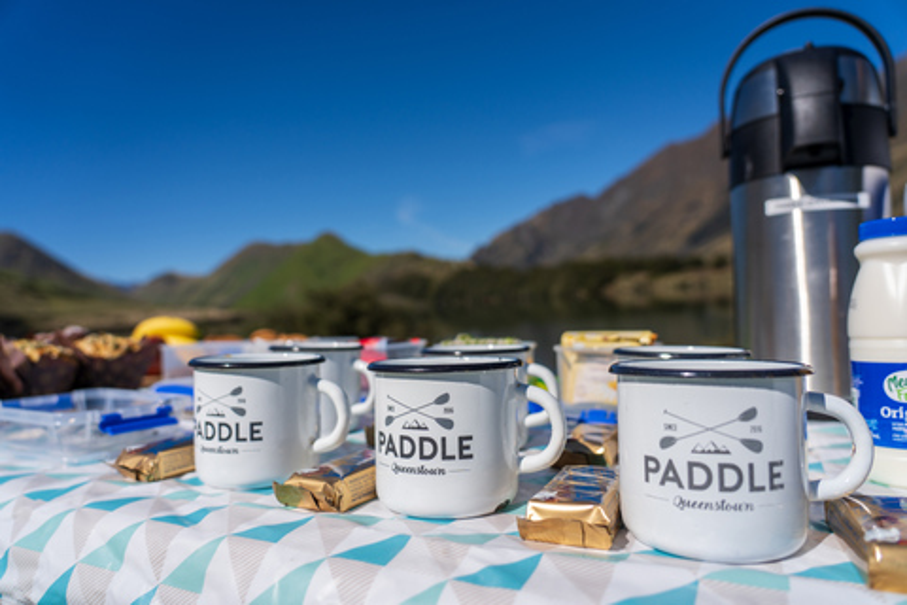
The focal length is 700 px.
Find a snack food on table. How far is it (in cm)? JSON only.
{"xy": [331, 484], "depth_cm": 38.9}
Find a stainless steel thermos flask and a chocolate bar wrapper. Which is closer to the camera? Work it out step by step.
Stainless steel thermos flask: pixel (804, 191), depth ≈ 58.4 cm
Chocolate bar wrapper: pixel (575, 509), depth ≈ 33.9 cm
Compare the depths: 33.9 < 58.4
Closer to the camera: chocolate bar wrapper
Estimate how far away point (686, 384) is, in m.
0.32
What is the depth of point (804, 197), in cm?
58.4
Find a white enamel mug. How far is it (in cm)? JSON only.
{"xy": [724, 456], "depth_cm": 31.5}
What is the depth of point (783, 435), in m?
0.32
